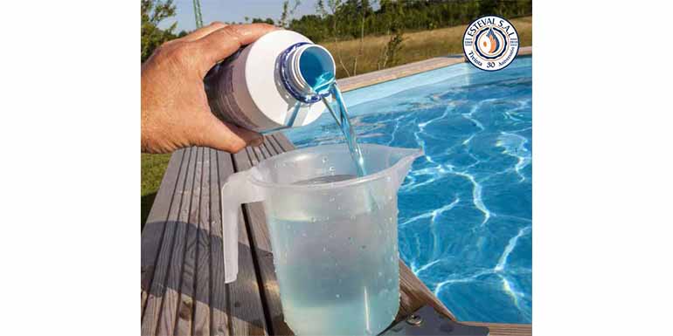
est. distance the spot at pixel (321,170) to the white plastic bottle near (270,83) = 11.5cm
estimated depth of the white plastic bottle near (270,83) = 92.5cm
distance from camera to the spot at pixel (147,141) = 99.2cm
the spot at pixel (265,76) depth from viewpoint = 92.7cm
